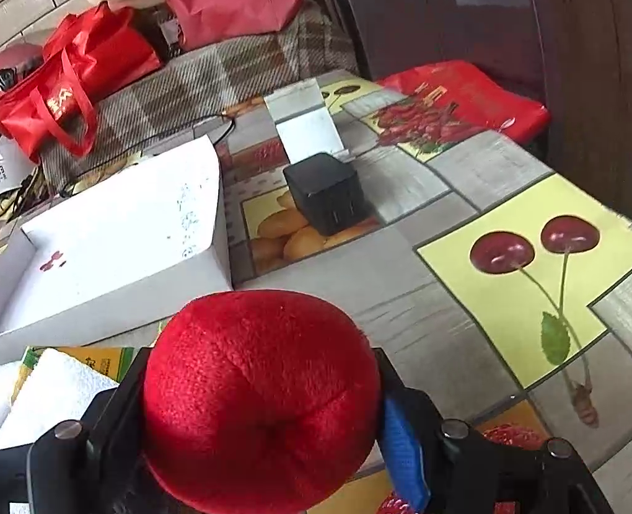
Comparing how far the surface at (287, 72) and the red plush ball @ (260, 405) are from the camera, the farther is the surface at (287, 72).
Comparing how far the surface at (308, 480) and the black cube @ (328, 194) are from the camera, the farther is the black cube @ (328, 194).
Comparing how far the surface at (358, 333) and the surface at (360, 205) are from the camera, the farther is the surface at (360, 205).
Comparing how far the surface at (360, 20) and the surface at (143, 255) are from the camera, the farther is the surface at (360, 20).
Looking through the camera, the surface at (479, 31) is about 56 centimeters away.
